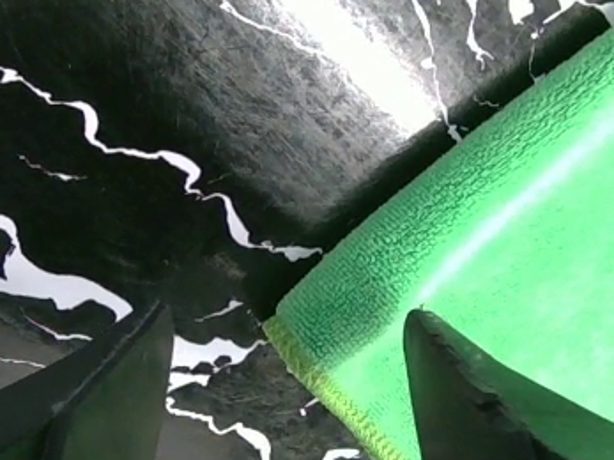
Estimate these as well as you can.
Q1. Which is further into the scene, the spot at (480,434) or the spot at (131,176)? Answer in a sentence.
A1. Between the spot at (480,434) and the spot at (131,176), the one lying at greater depth is the spot at (131,176).

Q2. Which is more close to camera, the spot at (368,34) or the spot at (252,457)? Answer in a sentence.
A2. Depth-wise, of the spot at (368,34) and the spot at (252,457), the nearer is the spot at (368,34).

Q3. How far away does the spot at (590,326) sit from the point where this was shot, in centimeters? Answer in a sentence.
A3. The depth of the spot at (590,326) is 18.5 cm.

